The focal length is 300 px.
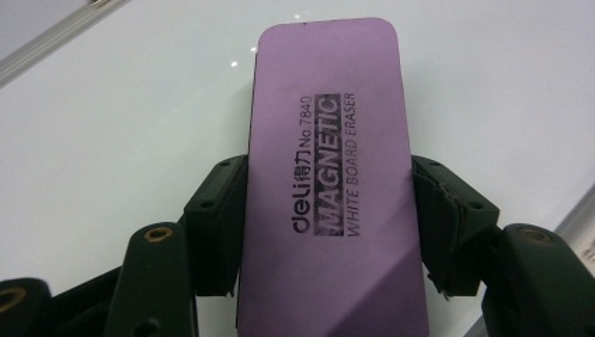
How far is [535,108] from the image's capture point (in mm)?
126

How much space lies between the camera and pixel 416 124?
12.9 centimetres

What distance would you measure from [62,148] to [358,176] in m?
0.145

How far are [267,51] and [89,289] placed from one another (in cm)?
8.0

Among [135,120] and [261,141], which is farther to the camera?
[135,120]

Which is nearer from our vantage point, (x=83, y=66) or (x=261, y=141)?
(x=261, y=141)

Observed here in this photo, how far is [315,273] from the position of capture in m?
0.077

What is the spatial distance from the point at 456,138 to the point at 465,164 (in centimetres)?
1.2

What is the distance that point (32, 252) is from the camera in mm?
128

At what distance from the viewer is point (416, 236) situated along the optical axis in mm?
77

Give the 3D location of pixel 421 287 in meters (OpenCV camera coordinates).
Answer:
(0.031, 0.029, 0.074)

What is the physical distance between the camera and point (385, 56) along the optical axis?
9.3 cm

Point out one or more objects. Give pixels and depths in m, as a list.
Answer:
- purple eraser (326, 183): 0.083 m

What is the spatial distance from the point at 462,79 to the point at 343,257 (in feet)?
0.347

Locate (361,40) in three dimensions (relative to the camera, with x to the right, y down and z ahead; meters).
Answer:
(0.021, -0.040, 0.096)

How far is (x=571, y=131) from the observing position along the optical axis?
0.397ft

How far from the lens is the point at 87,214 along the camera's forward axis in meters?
0.132

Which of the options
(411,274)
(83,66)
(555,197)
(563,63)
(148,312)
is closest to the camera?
(148,312)
